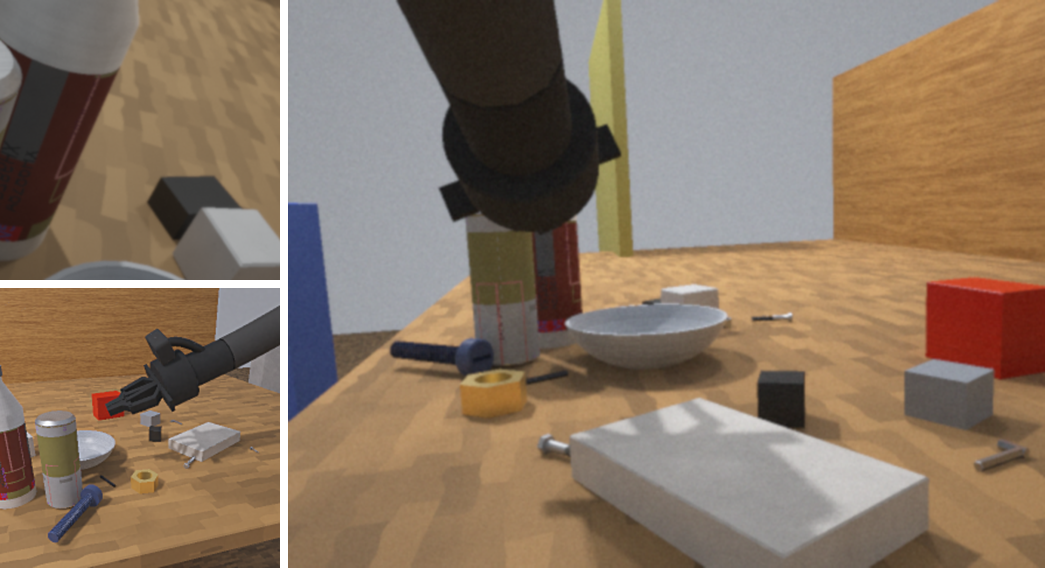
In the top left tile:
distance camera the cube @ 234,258 0.283 m.
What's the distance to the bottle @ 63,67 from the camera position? 0.204 m.
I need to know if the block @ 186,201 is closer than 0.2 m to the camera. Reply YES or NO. NO.
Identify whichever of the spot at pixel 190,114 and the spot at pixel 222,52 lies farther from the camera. The spot at pixel 222,52.
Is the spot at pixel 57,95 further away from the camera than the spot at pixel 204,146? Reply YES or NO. NO.
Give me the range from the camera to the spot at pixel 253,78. 0.680 m.
